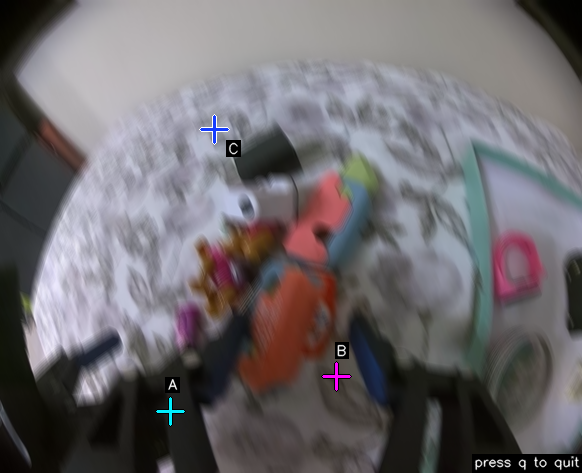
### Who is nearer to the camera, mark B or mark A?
mark A

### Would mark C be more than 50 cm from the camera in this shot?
No

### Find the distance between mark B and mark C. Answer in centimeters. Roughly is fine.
31

